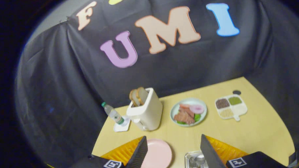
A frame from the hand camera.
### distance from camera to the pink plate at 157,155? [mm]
Around 384 mm.

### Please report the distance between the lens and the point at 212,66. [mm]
642 mm or so.

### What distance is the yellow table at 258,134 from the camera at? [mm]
218 mm or so.

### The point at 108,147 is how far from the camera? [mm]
Maybe 541 mm.

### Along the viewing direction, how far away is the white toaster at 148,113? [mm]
Looks like 495 mm.

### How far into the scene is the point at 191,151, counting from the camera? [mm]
Looks like 335 mm.

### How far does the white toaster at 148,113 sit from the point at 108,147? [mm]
That's roughly 410 mm.

